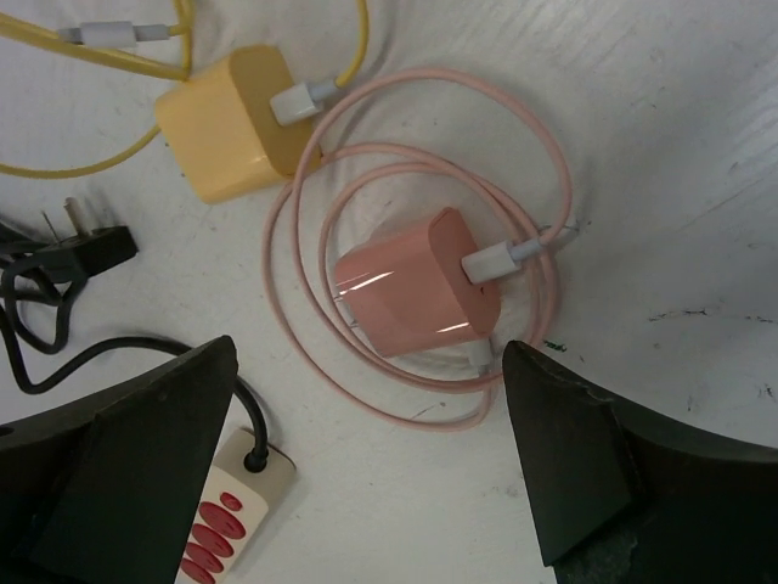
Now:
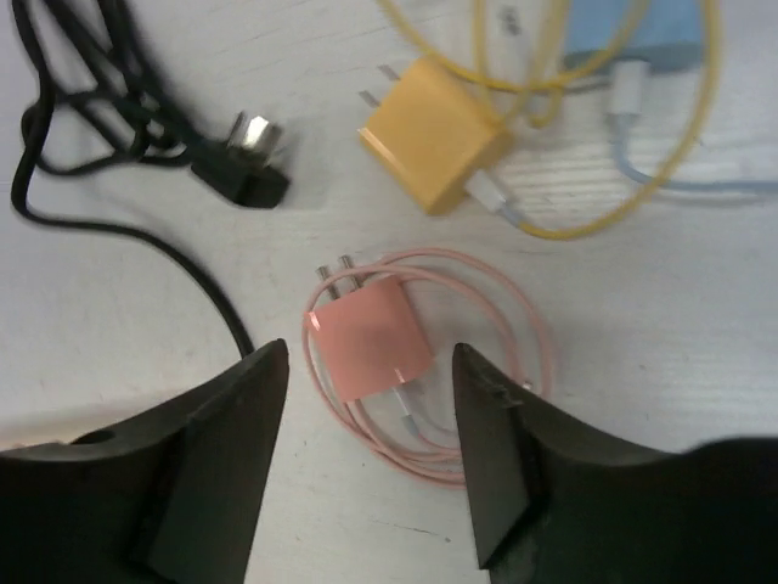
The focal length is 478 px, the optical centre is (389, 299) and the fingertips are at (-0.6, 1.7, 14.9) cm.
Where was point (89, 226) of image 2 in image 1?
[70, 366]
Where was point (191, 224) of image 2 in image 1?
[123, 311]
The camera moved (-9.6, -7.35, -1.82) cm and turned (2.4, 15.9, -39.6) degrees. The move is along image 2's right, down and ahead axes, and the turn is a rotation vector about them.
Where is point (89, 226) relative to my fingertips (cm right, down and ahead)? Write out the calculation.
Match in image 1: (70, 366)
Lens distortion: small
With the camera's turn undone = (70, 366) rotated by (-2.4, -15.9, 39.6) degrees = (-125, 74)
Parallax in x = -125 - 89 = -214 px
Pixels from centre = -125 - 389 = -514 px
Depth = (focal length * move right - pixels from centre * move ahead) / parallax = (478 * (-9.6) - (-514) * (-1.82)) / (-214) = (-4588.8 - 935.48) / (-214) = -5524.28 / (-214) = 25.8 cm
Right of the camera: about -16.4 cm
Down from the camera: about -4.0 cm
From the fingertips = (right, down, depth) - fingertips = (-16.4, -4.0, 25.8) - (-0.6, 1.7, 14.9) = (-15.8, -5.7, 10.9) cm
Between the fingers? no
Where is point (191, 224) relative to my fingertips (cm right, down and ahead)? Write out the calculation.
Match in image 1: (123, 311)
Lens distortion: small
With the camera's turn undone = (123, 311) rotated by (-2.4, -15.9, 39.6) degrees = (-11, 75)
Parallax in x = -11 - 191 = -202 px
Pixels from centre = -11 - 389 = -400 px
Depth = (focal length * move right - pixels from centre * move ahead) / parallax = (478 * (-9.6) - (-400) * (-1.82)) / (-202) = (-4588.8 - 728) / (-202) = -5316.8 / (-202) = 26.3 cm
Right of the camera = (x - centre x) * depth / focal length = (191 - 389) * 26.3 / 478 = -10.9 cm
Down from the camera = (y - centre y) * depth / focal length = (224 - 299) * 26.3 / 478 = -4.1 cm
From the fingertips = (right, down, depth) - fingertips = (-10.9, -4.1, 26.3) - (-0.6, 1.7, 14.9) = (-10.3, -5.8, 11.4) cm
Between the fingers? no
